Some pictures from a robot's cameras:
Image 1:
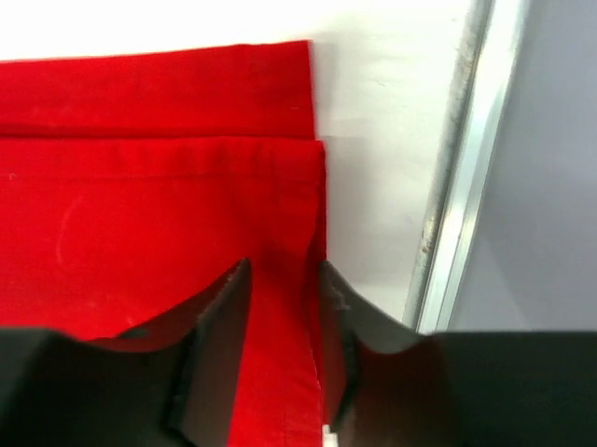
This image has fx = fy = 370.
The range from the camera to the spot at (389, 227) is 15.4 centimeters.
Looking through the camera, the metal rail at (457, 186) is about 14.8 centimeters away.
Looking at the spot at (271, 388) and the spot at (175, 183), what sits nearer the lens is the spot at (175, 183).
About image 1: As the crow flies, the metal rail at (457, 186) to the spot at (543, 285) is 6.5 centimeters.
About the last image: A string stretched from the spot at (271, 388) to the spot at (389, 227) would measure 9.6 centimeters.
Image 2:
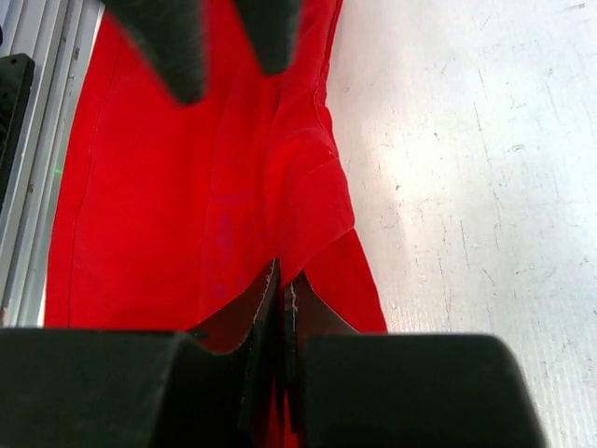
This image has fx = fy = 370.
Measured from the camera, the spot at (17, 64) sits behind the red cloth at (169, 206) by 10.4 centimeters.
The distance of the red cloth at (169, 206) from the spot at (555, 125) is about 26.0 centimeters.
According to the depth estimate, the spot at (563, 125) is 23.5 centimeters from the camera.
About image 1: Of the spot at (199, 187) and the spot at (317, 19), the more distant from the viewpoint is the spot at (199, 187).
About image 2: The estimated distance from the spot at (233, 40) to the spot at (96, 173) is 13.9 centimeters.
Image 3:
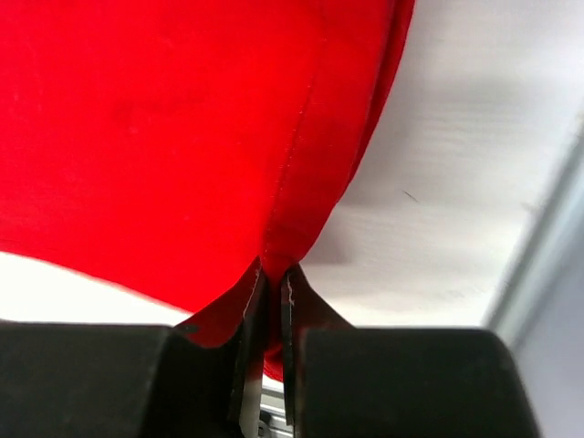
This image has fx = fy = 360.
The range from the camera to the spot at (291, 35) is 12.5 centimeters.
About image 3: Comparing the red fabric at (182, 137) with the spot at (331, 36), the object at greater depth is the red fabric at (182, 137).
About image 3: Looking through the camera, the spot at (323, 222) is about 16.1 centimeters away.
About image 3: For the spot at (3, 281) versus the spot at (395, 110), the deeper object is the spot at (3, 281).
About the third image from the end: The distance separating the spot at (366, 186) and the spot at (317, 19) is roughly 6.2 centimeters.
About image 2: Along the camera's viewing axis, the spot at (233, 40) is 26.7 centimeters out.
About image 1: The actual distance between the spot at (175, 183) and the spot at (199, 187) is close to 0.9 centimeters.
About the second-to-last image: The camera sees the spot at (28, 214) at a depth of 30.3 centimeters.
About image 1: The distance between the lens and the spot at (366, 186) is 14.6 centimeters.
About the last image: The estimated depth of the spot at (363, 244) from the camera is 18.3 centimeters.
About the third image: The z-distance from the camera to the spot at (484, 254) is 16.8 centimeters.
